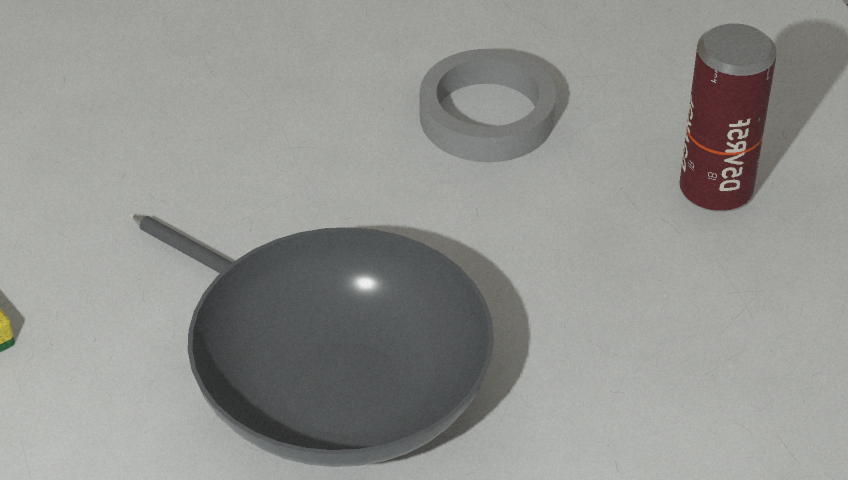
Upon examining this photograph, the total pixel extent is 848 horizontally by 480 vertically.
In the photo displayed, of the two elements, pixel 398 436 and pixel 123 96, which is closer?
pixel 398 436

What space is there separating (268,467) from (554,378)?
197 millimetres

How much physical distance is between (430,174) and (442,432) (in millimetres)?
241

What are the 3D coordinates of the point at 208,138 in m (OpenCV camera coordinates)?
(-0.159, -0.075, 1.435)

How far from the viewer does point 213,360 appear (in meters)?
1.243

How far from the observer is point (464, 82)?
1.474 meters

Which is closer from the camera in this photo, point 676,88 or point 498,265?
point 498,265

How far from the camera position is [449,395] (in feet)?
4.057

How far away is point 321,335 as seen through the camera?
1289 millimetres

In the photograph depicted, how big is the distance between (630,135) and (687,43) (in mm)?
120

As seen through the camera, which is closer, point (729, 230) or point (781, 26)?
point (729, 230)

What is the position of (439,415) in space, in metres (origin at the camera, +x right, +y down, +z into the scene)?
(0.010, 0.110, 1.224)

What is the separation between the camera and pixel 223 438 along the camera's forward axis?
123.4 centimetres

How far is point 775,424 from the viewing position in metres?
1.243

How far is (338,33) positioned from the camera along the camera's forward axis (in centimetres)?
152.3

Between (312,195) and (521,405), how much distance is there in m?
0.242

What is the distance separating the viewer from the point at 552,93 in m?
1.435

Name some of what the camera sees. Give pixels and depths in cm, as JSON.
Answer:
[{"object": "pen", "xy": [182, 243], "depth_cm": 134.3}, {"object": "can", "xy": [727, 116], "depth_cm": 131.3}]
